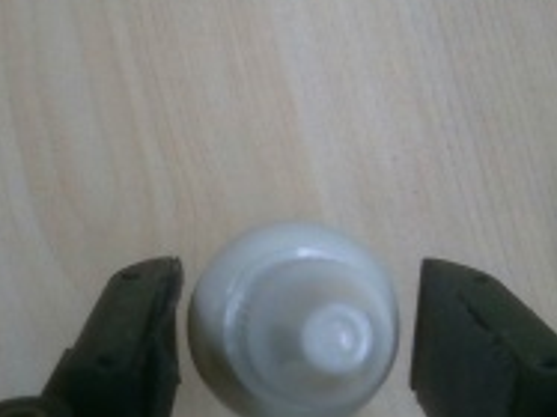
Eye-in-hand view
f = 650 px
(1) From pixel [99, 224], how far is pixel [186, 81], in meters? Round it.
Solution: Straight line: 0.04 meters.
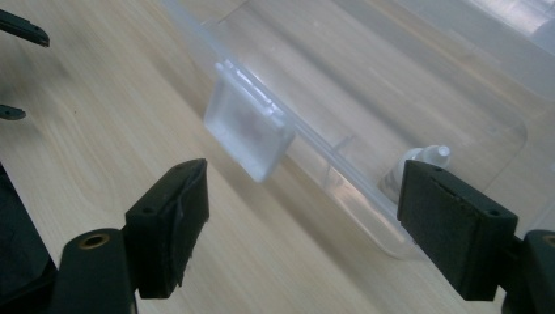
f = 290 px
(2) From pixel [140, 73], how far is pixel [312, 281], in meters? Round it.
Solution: Straight line: 0.27 meters.
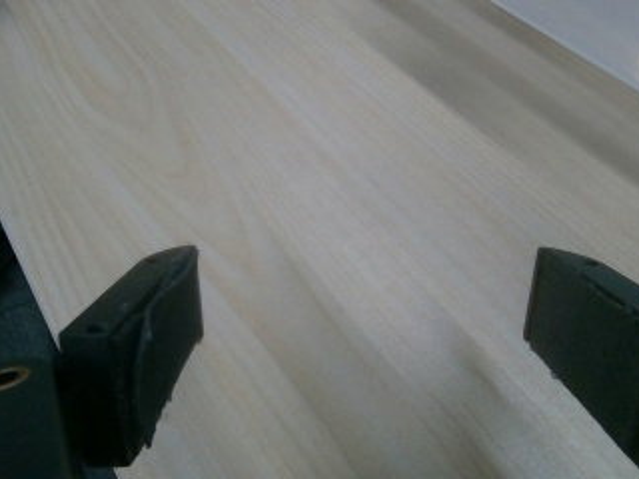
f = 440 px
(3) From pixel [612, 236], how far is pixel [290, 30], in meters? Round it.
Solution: Straight line: 0.15 meters.
